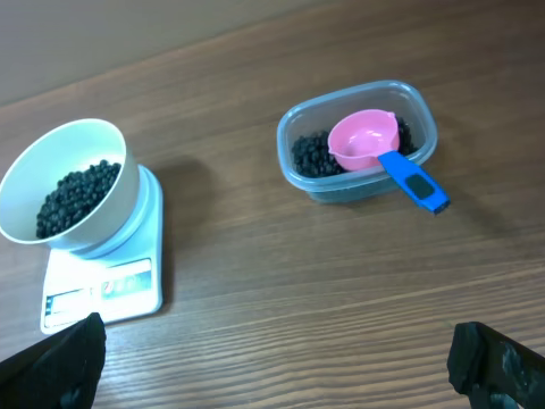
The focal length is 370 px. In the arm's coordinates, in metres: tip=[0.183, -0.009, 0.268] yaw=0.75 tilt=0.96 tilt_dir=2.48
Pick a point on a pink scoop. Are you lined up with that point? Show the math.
Pink scoop: pixel (363, 135)
Going straight down, the gripper lands at: (351, 391)
Offset right in the image: about 0.037 m
Offset up in the image: about 0.255 m
Image right, in the arm's axes = (cos(yaw), sin(yaw)) = (cos(0.75), sin(0.75)) = (0.732, 0.682)
Image up, in the arm's axes = (-sin(yaw), cos(yaw)) = (-0.682, 0.732)
Move = offset right * image right + offset up * image up = 0.037 * (0.732, 0.682) + 0.255 * (-0.682, 0.732) = (-0.147, 0.212) m
New position = tip + move = (0.183, -0.009) + (-0.147, 0.212) = (0.036, 0.203) m
Distance to move = sqrt((-0.147)^2 + 0.212^2) = 0.258 m
Lined up (within 0.02 m)? 0.258 >= 0.02, so no
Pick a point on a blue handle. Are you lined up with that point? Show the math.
Blue handle: pixel (414, 181)
Going straight down, the gripper lands at: (351, 391)
Offset right in the image: about 0.074 m
Offset up in the image: about 0.160 m
Image right, in the arm's axes = (cos(yaw), sin(yaw)) = (cos(0.75), sin(0.75)) = (0.732, 0.682)
Image up, in the arm's axes = (-sin(yaw), cos(yaw)) = (-0.682, 0.732)
Move = offset right * image right + offset up * image up = 0.074 * (0.732, 0.682) + 0.160 * (-0.682, 0.732) = (-0.055, 0.168) m
New position = tip + move = (0.183, -0.009) + (-0.055, 0.168) = (0.128, 0.159) m
Distance to move = sqrt((-0.055)^2 + 0.168^2) = 0.177 m
Lined up (within 0.02 m)? 0.177 >= 0.02, so no
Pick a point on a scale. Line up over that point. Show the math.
Scale: pixel (103, 276)
Going straight down, the gripper lands at: (351, 391)
Offset right in the image: about -0.277 m
Offset up in the image: about 0.120 m
Image right, in the arm's axes = (cos(yaw), sin(yaw)) = (cos(0.75), sin(0.75)) = (0.732, 0.682)
Image up, in the arm's axes = (-sin(yaw), cos(yaw)) = (-0.682, 0.732)
Move = offset right * image right + offset up * image up = -0.277 * (0.732, 0.682) + 0.120 * (-0.682, 0.732) = (-0.285, -0.101) m
New position = tip + move = (0.183, -0.009) + (-0.285, -0.101) = (-0.102, -0.110) m
Distance to move = sqrt((-0.285)^2 + (-0.101)^2) = 0.302 m
Lined up before the move (within 0.02 m)? 0.302 >= 0.02, so no
